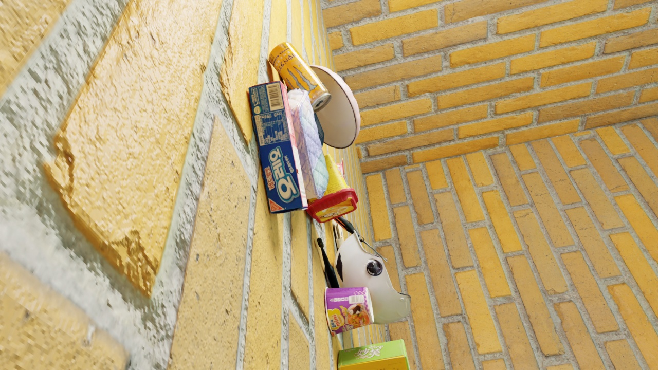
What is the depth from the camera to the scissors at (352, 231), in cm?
137.2
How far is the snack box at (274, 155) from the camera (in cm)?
75.7
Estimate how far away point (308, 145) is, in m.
0.853
